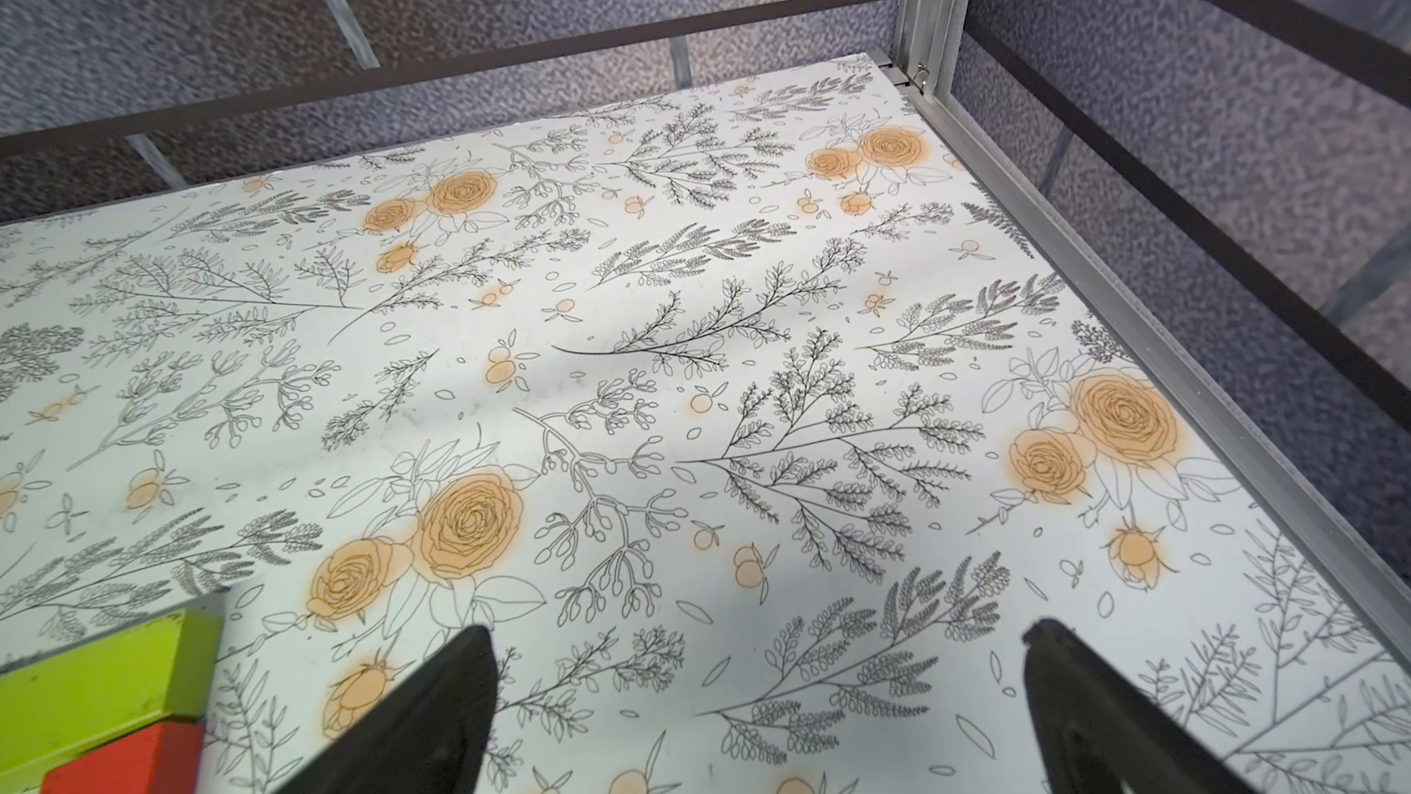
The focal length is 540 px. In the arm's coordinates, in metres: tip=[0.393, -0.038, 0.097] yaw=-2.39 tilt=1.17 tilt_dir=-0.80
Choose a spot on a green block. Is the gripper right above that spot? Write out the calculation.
Green block: at (138, 677)
Spot straight below the gripper: (772, 726)
Error right in the picture ≈ -0.188 m
Error up in the picture ≈ 0.009 m
Picture right, in the arm's axes = (cos(yaw), sin(yaw)) = (cos(-2.39), sin(-2.39)) = (-0.731, -0.683)
Picture up, in the arm's axes = (-sin(yaw), cos(yaw)) = (0.683, -0.731)
Move = error right × picture right + error up × picture up = -0.188 × (-0.731, -0.683) + 0.009 × (0.683, -0.731) = (0.144, 0.122) m
Goal = tip + move = (0.393, -0.038) + (0.144, 0.122) = (0.537, 0.084) m
Distance to move = √(0.144² + 0.122²) = 0.189 m
Lined up (within 0.02 m)? 0.189 ≥ 0.02, so no
